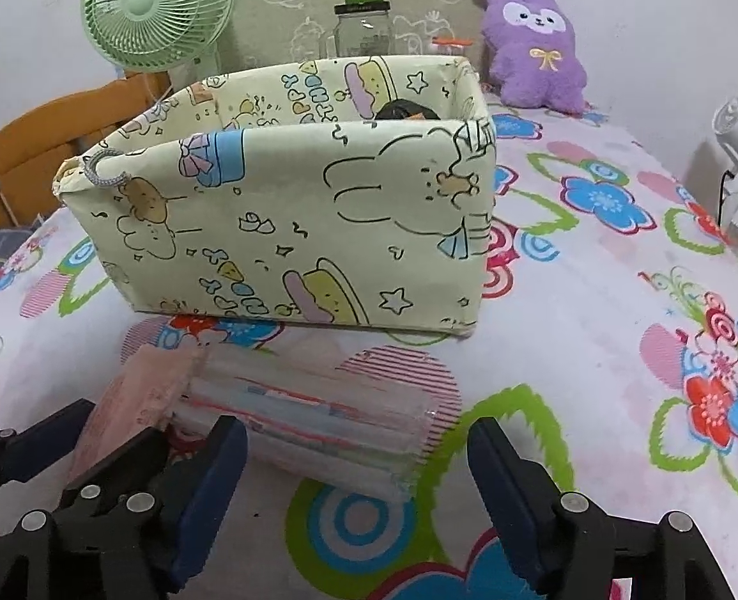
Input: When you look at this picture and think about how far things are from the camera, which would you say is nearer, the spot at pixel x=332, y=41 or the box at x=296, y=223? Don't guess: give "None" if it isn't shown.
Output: box at x=296, y=223
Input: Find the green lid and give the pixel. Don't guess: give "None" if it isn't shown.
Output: None
